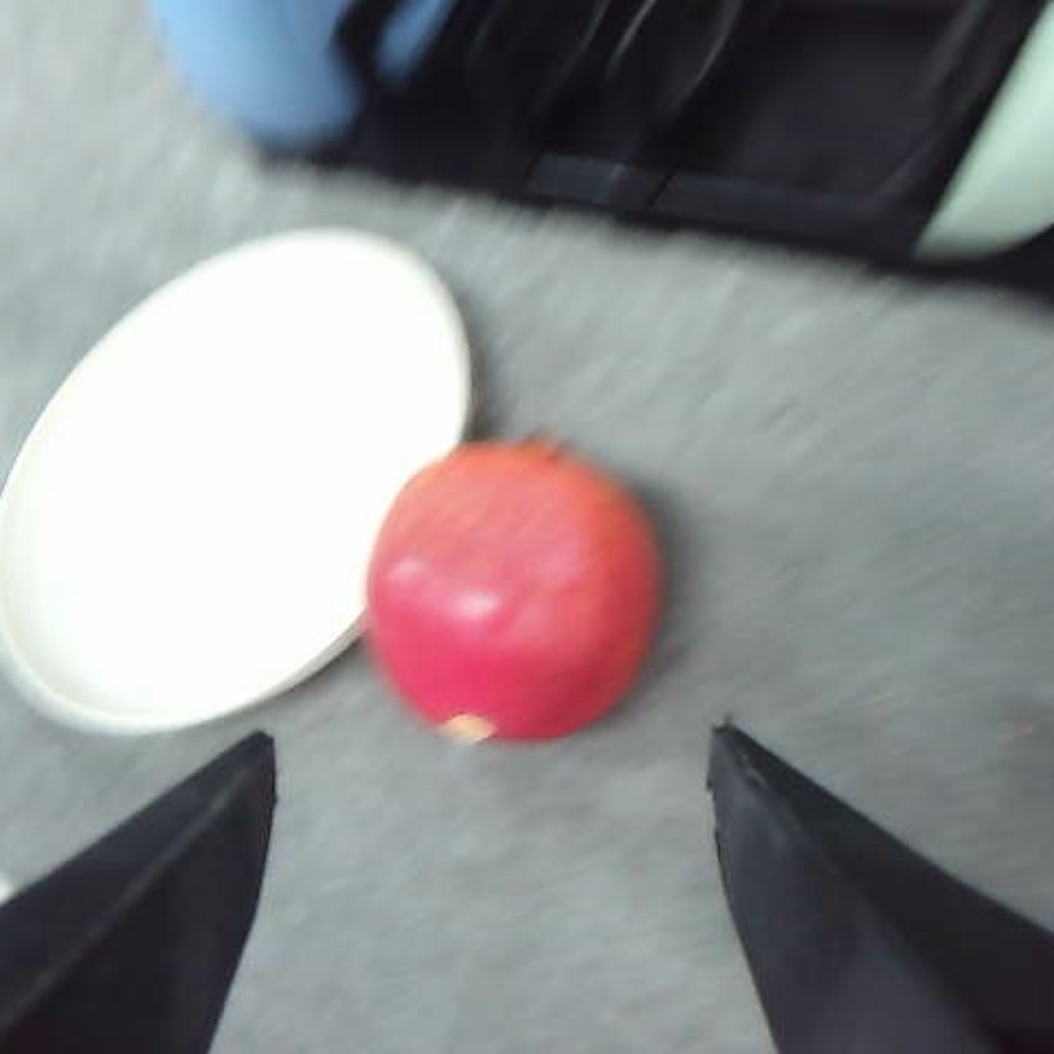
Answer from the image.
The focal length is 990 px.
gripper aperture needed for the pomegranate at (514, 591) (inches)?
3.0 in, roughly.
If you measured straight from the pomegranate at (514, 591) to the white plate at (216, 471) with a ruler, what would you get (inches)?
~8.0 in
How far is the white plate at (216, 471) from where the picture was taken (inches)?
About 15.6 in from the camera.
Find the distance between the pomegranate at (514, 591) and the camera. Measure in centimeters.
23.3 cm from the camera.
